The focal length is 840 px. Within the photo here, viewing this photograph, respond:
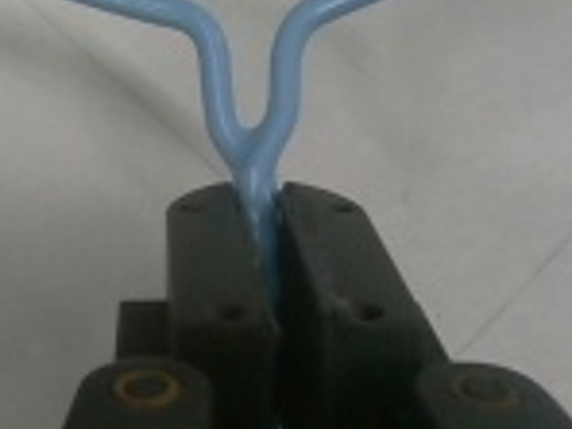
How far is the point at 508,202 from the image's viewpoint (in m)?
0.148

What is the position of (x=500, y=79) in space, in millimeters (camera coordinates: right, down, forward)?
(36, -23, 148)

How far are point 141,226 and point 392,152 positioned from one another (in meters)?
0.045

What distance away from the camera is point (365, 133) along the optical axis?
0.147 metres

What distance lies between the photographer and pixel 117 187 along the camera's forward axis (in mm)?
144

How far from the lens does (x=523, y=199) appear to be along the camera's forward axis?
14.8 centimetres

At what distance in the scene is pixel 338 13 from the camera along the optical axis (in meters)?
0.143

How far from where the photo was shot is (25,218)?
0.144m

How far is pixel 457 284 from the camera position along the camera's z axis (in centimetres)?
14.7

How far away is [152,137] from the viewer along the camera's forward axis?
0.145 meters

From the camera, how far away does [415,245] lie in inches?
5.79

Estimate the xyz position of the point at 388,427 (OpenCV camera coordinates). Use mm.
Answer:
(9, 19, 75)

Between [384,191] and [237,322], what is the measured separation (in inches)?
3.05

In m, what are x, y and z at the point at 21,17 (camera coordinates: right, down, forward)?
(-0.047, -0.035, 0.144)

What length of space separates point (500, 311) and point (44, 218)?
0.080 meters
